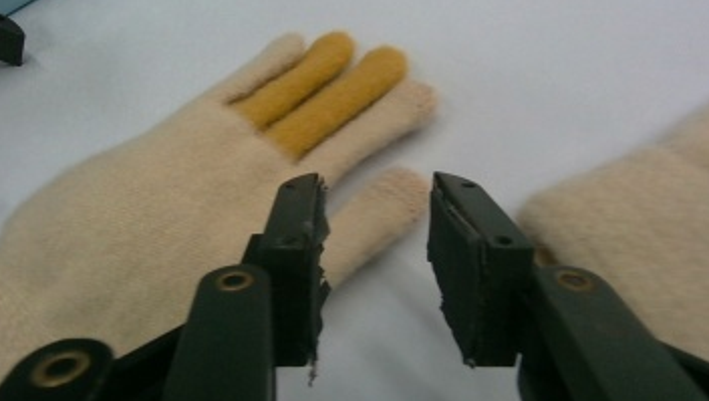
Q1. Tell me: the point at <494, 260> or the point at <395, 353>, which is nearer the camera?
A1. point at <494, 260>

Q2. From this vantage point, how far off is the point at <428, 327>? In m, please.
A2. 0.127

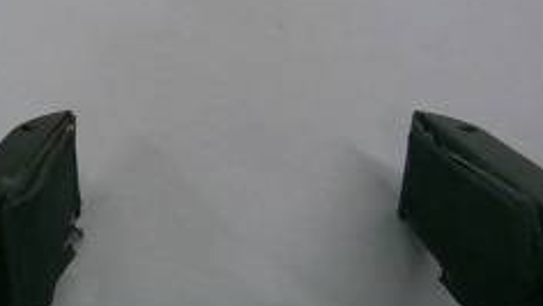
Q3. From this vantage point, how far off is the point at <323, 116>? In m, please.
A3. 0.119

